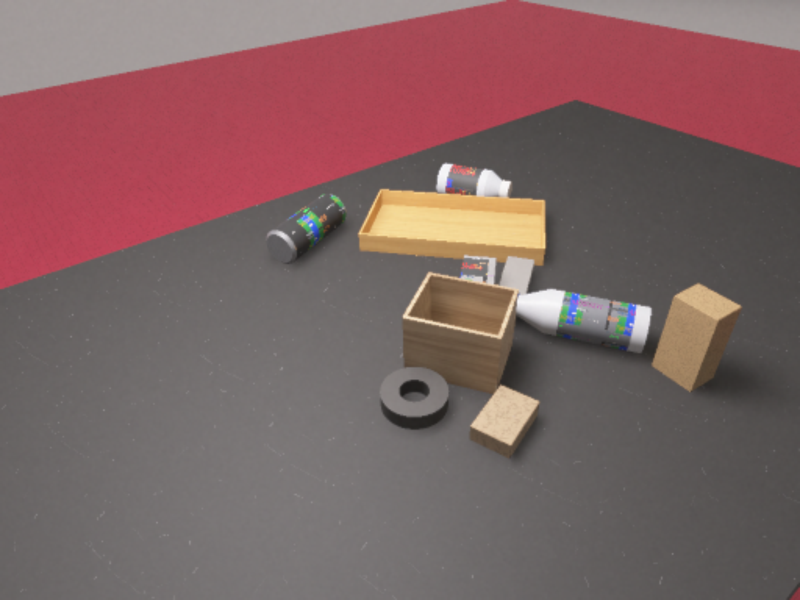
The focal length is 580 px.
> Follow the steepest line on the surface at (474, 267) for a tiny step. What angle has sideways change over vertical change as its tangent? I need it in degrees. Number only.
90
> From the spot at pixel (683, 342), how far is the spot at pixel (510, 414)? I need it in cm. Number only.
19.9
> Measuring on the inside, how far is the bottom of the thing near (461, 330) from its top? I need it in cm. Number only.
7.5
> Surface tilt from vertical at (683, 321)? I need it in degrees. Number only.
0
